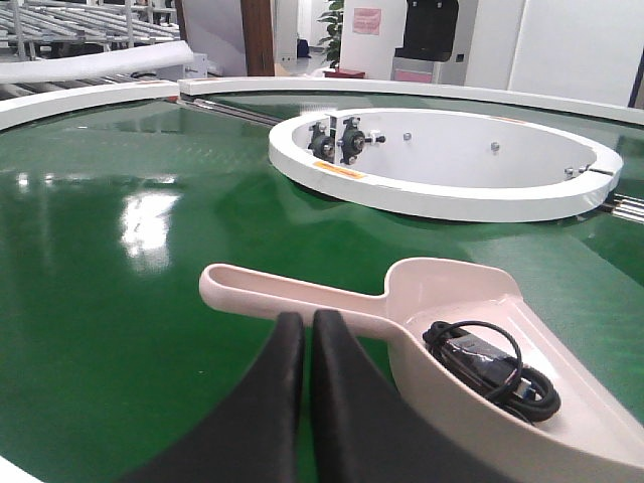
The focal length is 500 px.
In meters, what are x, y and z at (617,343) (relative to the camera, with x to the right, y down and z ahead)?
(0.256, 0.102, 0.411)

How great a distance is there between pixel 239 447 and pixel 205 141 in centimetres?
91.2

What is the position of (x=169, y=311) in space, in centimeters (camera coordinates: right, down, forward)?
(-11.5, 7.7, 41.7)

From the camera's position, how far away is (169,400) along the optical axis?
325mm

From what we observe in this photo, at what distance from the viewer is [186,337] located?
0.39 metres

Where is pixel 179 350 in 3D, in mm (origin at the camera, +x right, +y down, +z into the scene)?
(-95, 98, 371)

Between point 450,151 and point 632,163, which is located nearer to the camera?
point 632,163

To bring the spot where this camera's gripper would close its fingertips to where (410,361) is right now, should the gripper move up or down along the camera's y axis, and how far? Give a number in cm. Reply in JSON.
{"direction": "down", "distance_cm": 5.5}

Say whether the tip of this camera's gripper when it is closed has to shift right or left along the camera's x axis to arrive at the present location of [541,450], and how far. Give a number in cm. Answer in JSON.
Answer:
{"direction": "right", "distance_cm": 11.5}

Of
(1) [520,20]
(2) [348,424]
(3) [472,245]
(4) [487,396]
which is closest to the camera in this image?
(2) [348,424]

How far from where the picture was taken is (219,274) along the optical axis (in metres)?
0.30

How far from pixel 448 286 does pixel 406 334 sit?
155 millimetres

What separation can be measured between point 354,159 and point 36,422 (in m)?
0.90

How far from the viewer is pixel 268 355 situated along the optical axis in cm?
9.7

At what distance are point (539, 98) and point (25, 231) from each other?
4.846 ft

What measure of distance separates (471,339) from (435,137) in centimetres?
85.9

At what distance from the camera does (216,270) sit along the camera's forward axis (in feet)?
0.98

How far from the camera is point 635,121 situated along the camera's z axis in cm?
134.3

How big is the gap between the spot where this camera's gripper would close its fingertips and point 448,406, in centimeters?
18.7

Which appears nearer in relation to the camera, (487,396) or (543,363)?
(487,396)

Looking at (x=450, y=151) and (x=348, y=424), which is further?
(x=450, y=151)

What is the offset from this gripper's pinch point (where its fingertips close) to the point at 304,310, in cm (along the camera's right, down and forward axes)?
(-0.2, 2.3, 17.0)

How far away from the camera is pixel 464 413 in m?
0.27

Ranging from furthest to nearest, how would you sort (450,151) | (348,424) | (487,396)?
(450,151) > (487,396) > (348,424)

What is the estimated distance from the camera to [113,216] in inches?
23.28

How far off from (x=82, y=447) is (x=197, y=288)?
18.2 cm

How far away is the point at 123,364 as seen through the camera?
353mm
